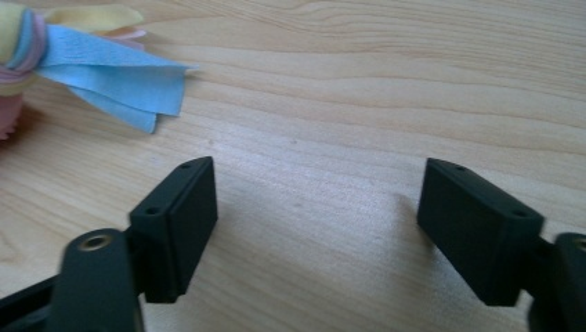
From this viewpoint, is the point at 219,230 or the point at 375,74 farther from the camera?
the point at 375,74

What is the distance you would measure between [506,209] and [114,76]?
12.7cm

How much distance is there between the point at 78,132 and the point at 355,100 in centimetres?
11.6

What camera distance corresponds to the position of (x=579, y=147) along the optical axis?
11.3 cm

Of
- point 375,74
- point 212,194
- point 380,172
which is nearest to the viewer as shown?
point 212,194

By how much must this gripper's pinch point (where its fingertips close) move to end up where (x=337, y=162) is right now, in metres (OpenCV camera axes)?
(0.008, -0.008, 0.001)

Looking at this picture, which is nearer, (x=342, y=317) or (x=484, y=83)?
(x=342, y=317)

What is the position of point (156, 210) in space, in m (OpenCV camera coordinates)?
(-0.029, 0.010, 0.064)

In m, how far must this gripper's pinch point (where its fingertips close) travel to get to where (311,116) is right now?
0.029

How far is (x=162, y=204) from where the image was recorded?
6.5 cm

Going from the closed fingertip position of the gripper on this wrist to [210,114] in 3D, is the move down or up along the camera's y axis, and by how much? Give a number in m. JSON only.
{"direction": "up", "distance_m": 0.028}

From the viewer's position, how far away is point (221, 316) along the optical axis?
9.0cm

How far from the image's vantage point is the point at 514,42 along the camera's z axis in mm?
140

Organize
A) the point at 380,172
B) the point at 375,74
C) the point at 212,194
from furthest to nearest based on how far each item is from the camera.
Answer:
1. the point at 375,74
2. the point at 380,172
3. the point at 212,194

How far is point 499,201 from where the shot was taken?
0.213 feet

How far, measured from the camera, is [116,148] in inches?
4.68

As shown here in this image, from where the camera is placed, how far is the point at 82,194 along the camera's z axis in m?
0.110

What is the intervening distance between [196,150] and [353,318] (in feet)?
0.265

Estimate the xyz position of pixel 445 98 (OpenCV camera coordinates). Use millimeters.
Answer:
(64, -28, 125)

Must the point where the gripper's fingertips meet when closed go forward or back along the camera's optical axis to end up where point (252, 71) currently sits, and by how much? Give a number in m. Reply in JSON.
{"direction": "forward", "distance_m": 0.023}

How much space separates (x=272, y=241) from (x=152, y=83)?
8.0cm

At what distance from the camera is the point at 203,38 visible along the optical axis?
14.7 cm

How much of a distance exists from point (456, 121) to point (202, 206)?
0.103 metres

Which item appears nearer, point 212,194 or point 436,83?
point 212,194

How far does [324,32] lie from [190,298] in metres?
0.128

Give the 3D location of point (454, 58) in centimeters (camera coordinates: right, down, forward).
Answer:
(7.4, -4.9, 13.6)

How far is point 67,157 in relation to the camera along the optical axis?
0.118m
